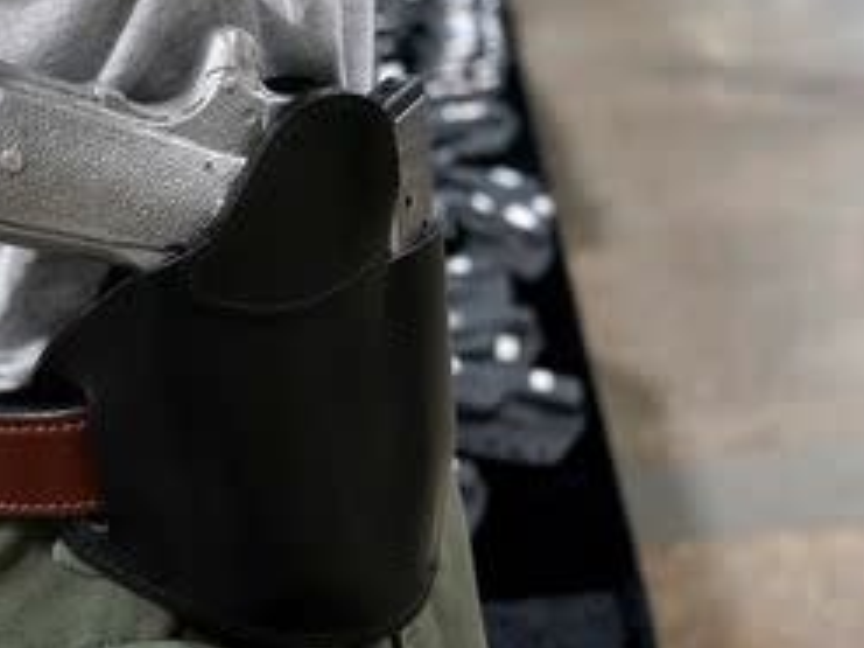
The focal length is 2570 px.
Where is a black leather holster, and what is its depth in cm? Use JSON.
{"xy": [278, 401], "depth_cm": 85.8}
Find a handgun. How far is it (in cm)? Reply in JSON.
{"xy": [127, 155], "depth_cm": 80.8}
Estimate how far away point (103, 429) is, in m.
0.866
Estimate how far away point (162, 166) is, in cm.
81.3
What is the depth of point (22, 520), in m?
0.885
